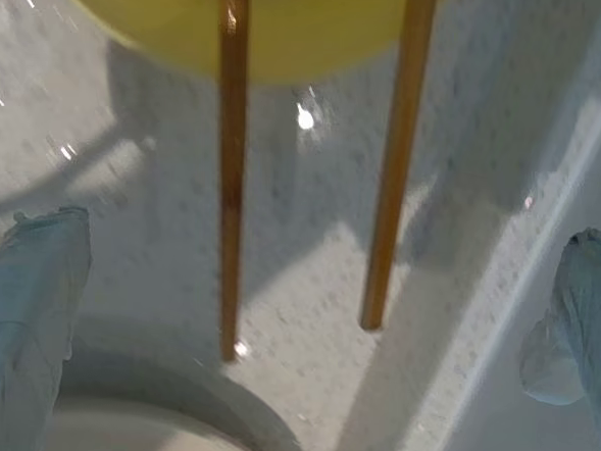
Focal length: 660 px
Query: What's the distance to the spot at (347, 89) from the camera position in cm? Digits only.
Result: 22.7
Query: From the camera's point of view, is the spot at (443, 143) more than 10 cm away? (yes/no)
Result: yes
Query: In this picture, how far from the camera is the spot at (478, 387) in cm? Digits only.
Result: 24.1
